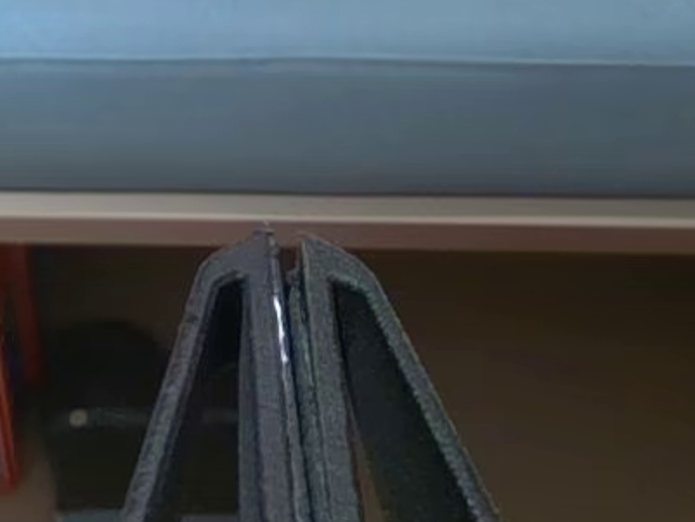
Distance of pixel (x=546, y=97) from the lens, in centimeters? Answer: about 61.4 cm
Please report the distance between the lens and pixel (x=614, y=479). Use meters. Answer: about 0.953 m
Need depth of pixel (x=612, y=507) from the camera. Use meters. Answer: about 0.930 m
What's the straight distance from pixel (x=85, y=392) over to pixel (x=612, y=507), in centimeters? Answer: about 43.9 cm
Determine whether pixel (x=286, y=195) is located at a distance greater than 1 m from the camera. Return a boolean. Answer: false
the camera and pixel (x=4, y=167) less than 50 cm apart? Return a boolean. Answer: false
